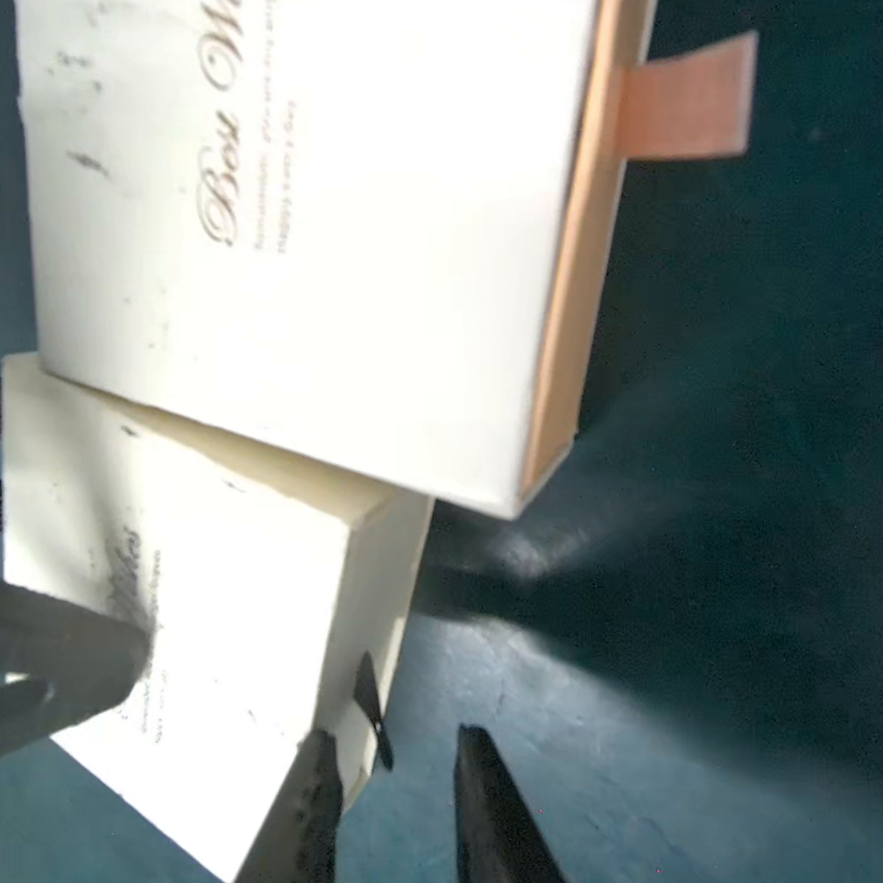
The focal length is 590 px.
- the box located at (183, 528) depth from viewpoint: 4 inches
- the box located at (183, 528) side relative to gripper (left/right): left
